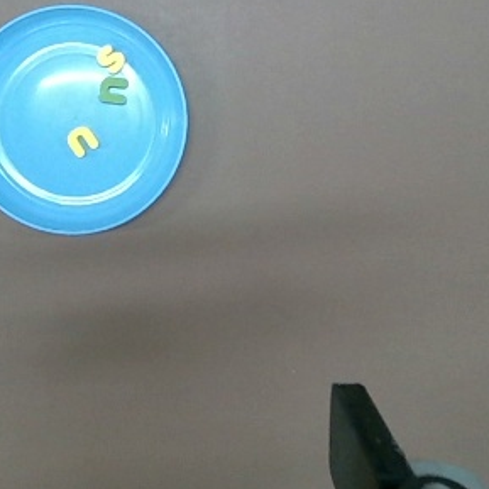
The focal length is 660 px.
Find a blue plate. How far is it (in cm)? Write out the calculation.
Pixel: (71, 104)
Edge pixels: (72, 5), (72, 234)
Apparent size = 234 - 5 = 229 px
Physical size ≈ 19.9 cm
Depth = focal length * physical size / apparent size = 660 * 19.9 / 229 = 57.4 cm
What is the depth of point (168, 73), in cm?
57.1
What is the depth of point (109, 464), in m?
0.610
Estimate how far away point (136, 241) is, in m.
0.597
